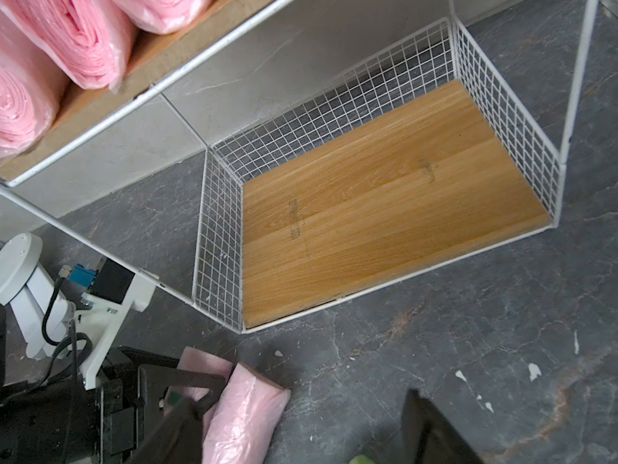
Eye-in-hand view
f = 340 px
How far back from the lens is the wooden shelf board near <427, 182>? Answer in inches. The range from the camera to the wooden shelf board near <427, 182> is 13.2in.
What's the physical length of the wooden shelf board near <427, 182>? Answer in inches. Lengthwise, the wooden shelf board near <427, 182> comes in at around 11.4in.
